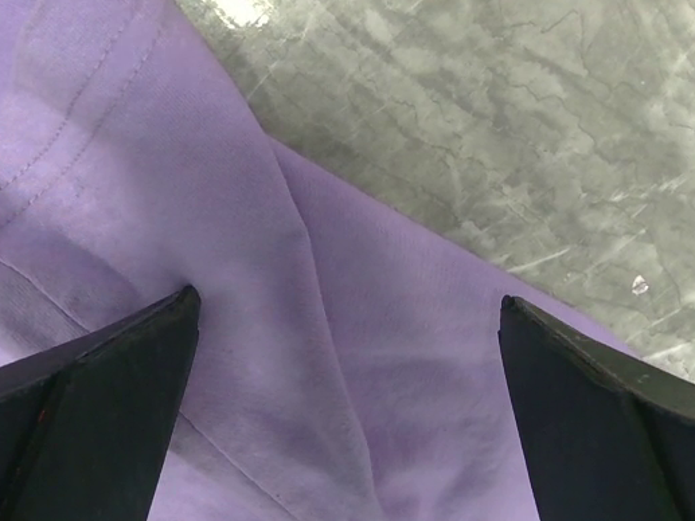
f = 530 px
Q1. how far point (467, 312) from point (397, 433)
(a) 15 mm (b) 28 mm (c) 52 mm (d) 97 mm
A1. c

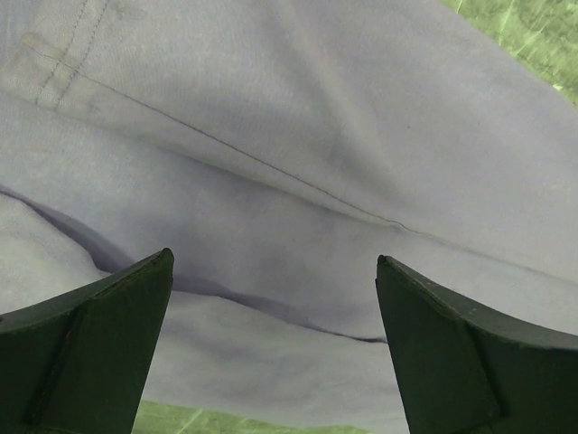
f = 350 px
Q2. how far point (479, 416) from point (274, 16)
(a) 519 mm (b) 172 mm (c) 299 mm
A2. b

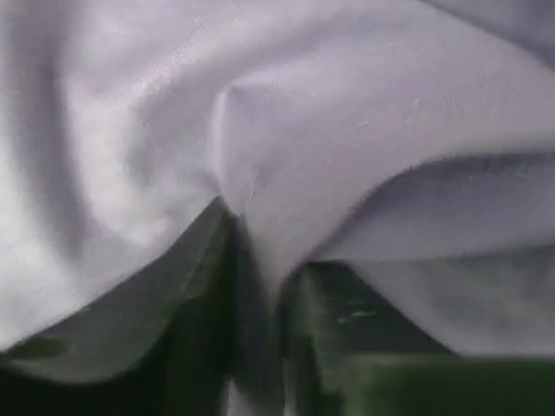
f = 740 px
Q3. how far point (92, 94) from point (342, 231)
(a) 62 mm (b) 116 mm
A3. a

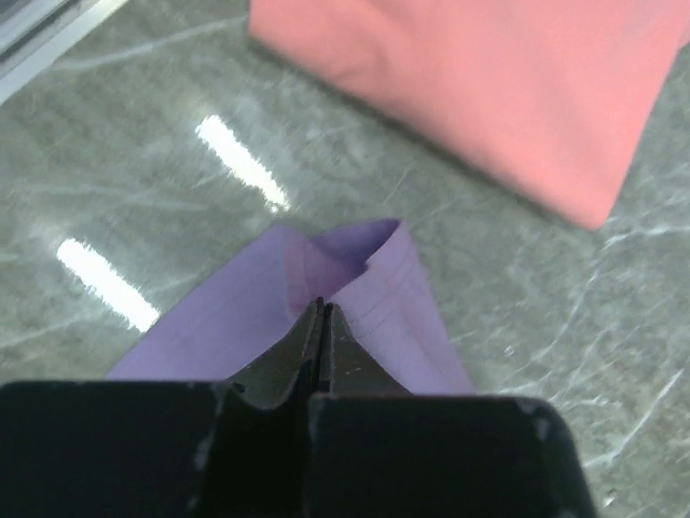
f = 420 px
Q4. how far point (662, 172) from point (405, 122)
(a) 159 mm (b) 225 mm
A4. b

